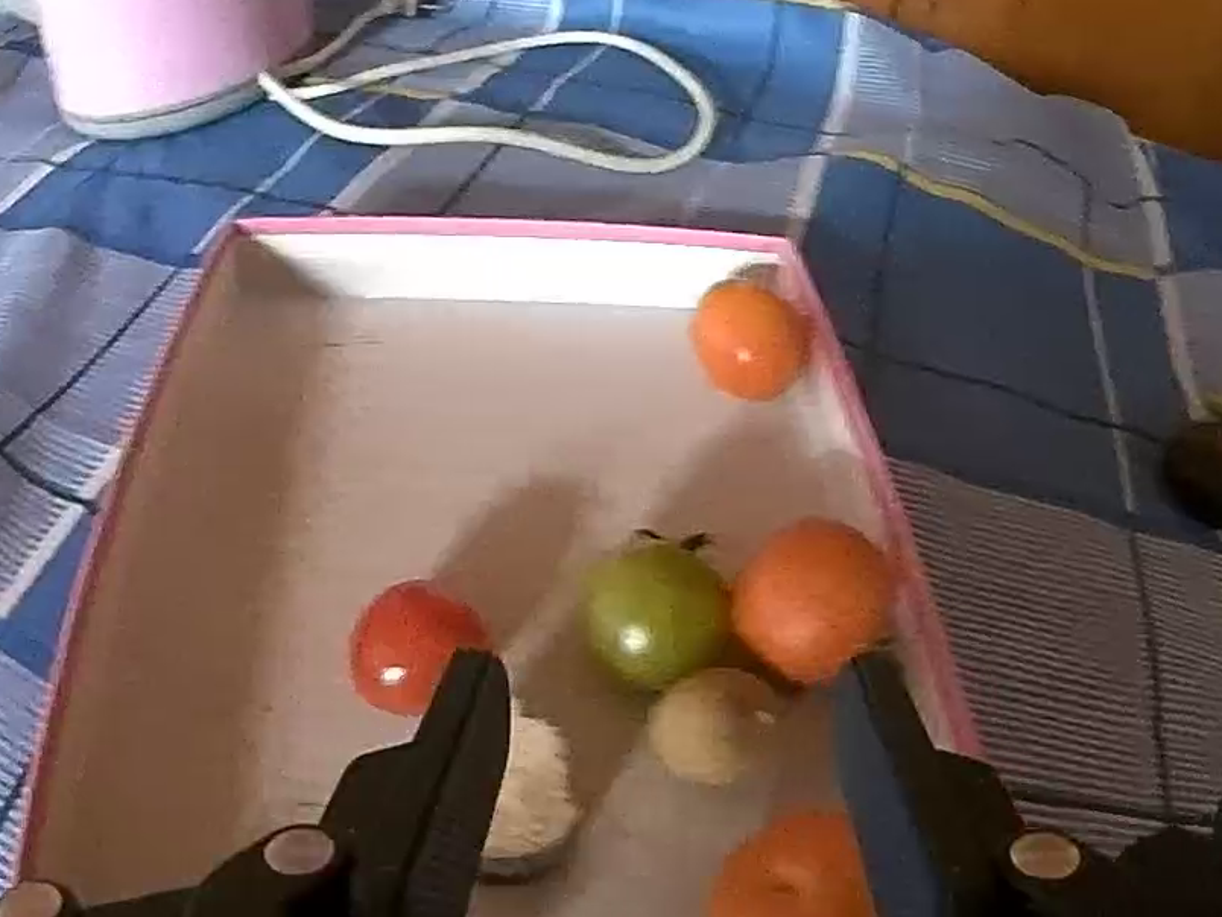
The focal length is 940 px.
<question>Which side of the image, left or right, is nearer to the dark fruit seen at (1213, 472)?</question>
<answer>right</answer>
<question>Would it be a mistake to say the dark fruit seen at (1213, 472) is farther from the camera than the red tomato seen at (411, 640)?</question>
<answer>no</answer>
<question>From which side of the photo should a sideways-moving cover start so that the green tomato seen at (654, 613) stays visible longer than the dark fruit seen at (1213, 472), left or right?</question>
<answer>right</answer>
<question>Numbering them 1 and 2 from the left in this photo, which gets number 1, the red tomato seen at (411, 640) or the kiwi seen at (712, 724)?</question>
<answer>the red tomato</answer>
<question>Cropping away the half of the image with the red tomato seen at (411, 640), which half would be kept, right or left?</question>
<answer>right</answer>
